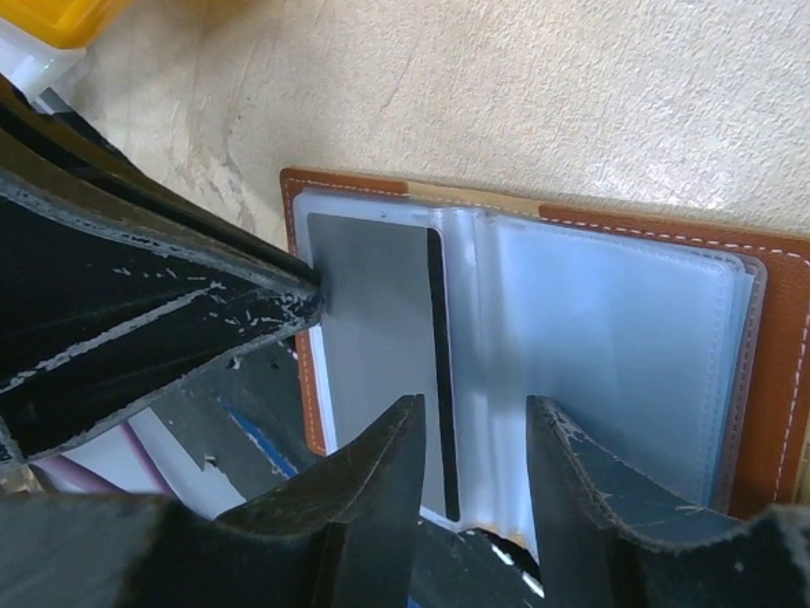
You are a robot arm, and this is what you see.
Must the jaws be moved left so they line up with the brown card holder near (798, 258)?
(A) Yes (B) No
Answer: (B)
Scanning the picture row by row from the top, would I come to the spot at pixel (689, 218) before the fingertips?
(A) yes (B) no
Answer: (A)
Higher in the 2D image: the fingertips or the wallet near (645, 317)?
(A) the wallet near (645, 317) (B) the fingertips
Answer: (A)
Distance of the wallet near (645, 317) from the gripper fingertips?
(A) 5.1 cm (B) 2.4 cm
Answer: (A)
